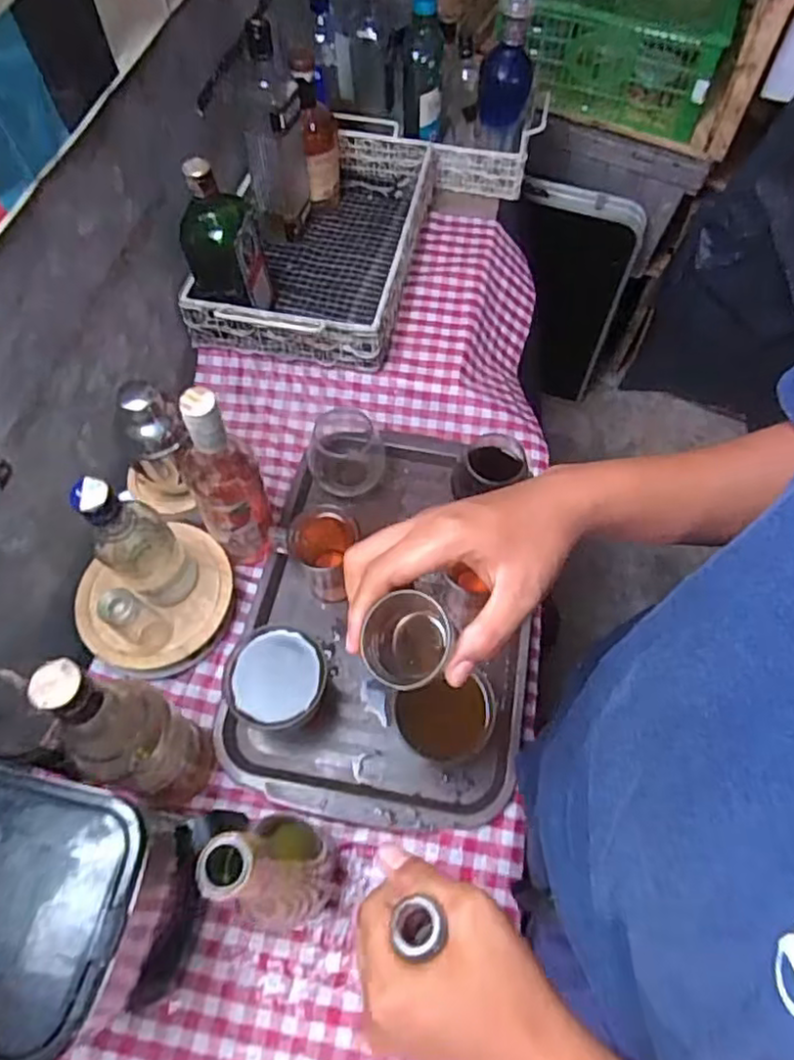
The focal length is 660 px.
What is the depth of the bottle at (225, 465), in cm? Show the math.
Edge pixels: (188, 387), (260, 563)
Physical size: about 19.0 cm
Apparent size = sqrt((260 - 188)^2 + (563 - 387)^2) = 190 px
Distance = focal length * physical size / apparent size = 660 * 19.0 / 190 = 66.0 cm
